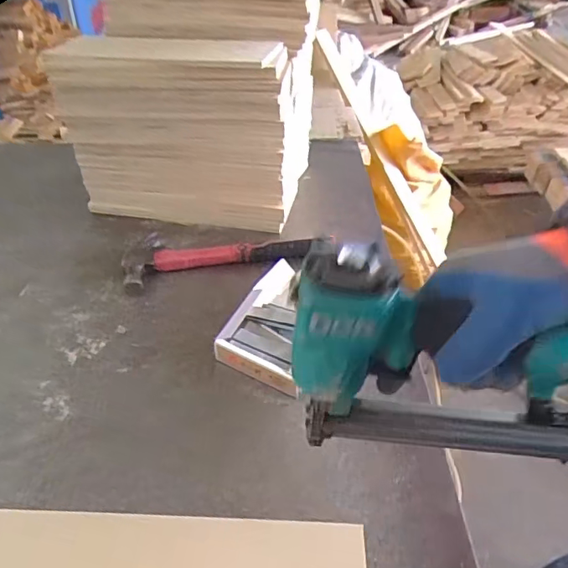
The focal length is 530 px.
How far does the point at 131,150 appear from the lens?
0.859 meters

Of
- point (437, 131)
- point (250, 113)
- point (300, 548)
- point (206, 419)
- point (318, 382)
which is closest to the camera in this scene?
point (300, 548)

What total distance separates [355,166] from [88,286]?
0.630m

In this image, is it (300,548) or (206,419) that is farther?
(206,419)

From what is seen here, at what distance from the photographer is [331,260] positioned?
1.057 ft

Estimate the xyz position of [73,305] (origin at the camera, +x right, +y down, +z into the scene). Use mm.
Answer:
(-305, 31, 762)

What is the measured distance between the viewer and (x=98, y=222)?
0.922 m

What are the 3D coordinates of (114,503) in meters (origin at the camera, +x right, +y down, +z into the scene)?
(-0.172, 0.222, 0.533)

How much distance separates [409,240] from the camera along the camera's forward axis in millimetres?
1645

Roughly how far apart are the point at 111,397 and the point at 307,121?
624 millimetres

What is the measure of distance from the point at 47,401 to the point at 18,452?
0.226 feet

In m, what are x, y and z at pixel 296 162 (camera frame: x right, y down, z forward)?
(0.023, -0.231, 1.005)

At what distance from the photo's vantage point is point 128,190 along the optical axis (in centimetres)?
91.1

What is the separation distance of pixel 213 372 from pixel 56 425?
0.188m

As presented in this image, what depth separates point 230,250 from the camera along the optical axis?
814mm

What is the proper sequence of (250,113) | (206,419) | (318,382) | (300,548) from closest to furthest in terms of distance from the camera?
(300,548), (318,382), (206,419), (250,113)

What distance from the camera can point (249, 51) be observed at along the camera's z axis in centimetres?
84.5

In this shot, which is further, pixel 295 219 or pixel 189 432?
pixel 295 219

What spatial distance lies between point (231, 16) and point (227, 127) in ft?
0.653

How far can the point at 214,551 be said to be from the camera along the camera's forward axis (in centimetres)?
28.9

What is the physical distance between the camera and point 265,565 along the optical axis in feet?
0.944

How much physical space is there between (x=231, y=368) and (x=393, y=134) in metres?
1.116

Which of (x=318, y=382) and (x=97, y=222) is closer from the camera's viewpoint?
(x=318, y=382)
